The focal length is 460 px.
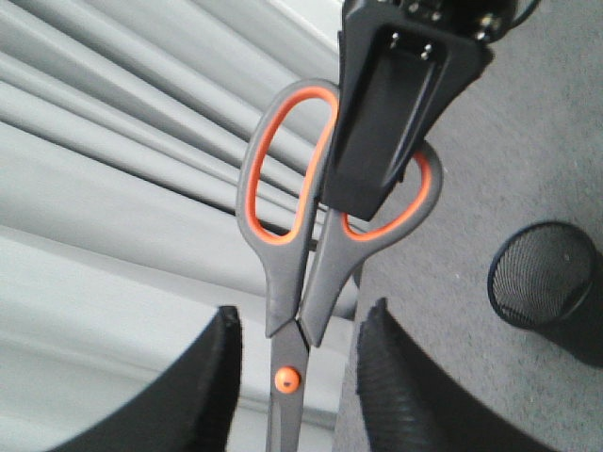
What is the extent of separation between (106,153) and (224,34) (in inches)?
11.80

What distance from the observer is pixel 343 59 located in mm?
157

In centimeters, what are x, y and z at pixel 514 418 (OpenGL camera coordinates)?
(19.0, -18.9, -41.9)

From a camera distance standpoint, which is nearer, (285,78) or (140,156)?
(140,156)

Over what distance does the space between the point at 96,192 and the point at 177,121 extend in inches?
6.38

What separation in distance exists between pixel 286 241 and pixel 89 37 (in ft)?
1.995

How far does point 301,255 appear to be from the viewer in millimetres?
187

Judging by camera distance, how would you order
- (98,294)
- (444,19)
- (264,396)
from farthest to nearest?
(264,396) > (98,294) > (444,19)

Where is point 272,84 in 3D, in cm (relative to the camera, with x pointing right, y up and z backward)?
(-5.1, 21.5, -81.1)

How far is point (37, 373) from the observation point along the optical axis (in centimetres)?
46.0

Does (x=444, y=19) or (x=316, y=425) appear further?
(x=316, y=425)

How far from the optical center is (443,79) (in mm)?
155

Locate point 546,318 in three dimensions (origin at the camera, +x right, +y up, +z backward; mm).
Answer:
(179, -82, -344)

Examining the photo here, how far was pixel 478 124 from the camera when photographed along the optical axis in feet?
2.173

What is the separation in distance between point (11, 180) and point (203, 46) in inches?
14.31

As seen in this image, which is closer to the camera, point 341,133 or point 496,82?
point 341,133

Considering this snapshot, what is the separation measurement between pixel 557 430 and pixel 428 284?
23.1 cm

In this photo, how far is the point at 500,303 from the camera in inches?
14.87

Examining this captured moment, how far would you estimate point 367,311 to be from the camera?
669mm

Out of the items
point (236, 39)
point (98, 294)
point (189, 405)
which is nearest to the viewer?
point (189, 405)

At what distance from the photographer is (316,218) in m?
0.196

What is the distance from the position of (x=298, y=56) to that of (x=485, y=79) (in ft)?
1.148

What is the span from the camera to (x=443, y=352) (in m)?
0.522
